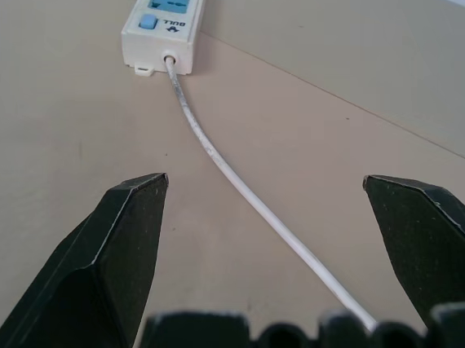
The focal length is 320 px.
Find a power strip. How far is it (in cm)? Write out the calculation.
Pixel: (162, 24)
Edges: (131, 10), (199, 23)
Apparent size = sqrt((199 - 131)**2 + (23 - 10)**2) = 69 px
Real size ~ 5.7 cm
Distance from the camera = focal length * real size / apparent size = 320 * 5.7 / 69 = 26.4 cm
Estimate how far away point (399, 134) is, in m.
0.301
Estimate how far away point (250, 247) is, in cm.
20.7
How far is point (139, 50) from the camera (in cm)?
26.5
